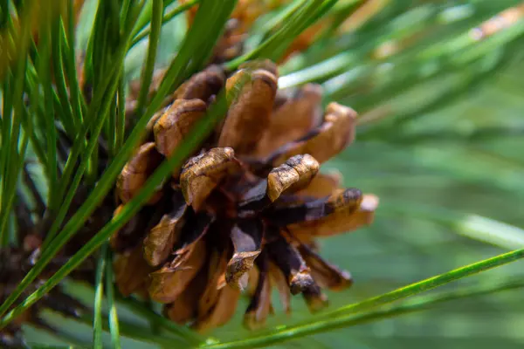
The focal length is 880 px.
the depth at the golden brown cone scale at pixel (338, 221)?
1) 151 mm 2) 104 mm
Answer:
1) 151 mm
